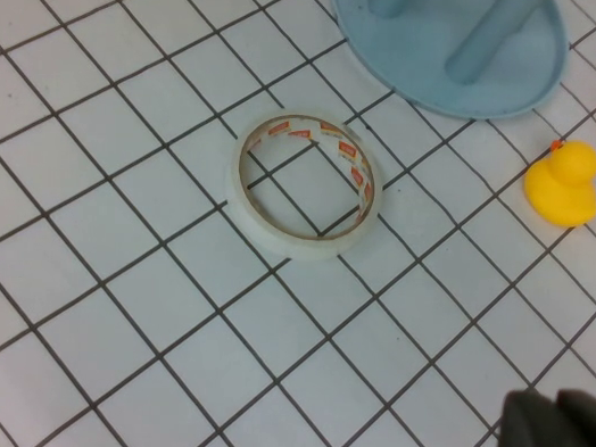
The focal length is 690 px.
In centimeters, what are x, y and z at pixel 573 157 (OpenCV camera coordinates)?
(17.2, -4.1, 44.2)

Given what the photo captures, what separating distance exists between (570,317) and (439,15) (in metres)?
0.231

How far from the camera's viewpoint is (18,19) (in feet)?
1.334

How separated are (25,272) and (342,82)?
23.6 centimetres

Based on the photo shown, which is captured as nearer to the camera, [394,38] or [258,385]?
[258,385]

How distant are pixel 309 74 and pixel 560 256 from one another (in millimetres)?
201

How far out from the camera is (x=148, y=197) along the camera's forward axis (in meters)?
0.384

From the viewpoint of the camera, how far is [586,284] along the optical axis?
0.452m

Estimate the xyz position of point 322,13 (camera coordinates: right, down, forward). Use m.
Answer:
(0.016, -0.144, 0.481)

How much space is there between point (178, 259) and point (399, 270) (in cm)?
13.3

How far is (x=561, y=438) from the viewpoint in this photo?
0.095 m

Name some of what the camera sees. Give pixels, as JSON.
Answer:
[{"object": "tape ring", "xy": [308, 183]}]

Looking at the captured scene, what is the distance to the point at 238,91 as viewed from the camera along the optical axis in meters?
0.432

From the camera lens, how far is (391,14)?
49.0cm

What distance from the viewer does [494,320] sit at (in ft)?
1.377

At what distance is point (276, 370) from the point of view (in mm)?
364

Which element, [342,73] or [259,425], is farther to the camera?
[342,73]

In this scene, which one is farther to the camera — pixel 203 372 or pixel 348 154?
pixel 348 154
